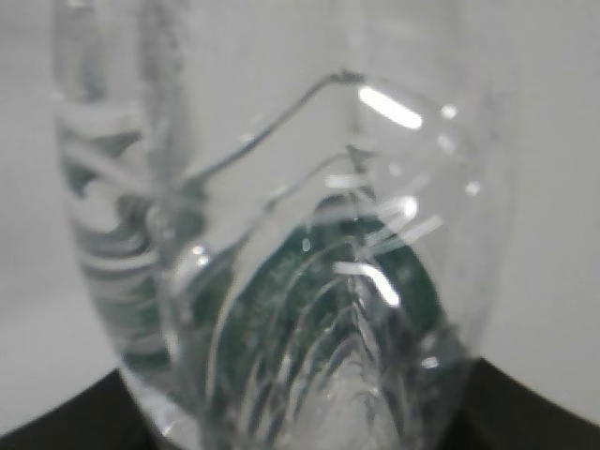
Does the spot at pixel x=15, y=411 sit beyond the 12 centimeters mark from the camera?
Yes.
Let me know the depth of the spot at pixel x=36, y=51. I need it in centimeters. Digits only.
21.2
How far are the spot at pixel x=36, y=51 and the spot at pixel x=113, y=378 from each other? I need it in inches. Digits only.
7.5
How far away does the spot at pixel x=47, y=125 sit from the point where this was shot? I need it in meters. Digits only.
0.222
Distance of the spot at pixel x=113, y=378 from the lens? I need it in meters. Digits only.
0.078
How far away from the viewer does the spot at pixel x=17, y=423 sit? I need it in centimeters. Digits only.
22.5
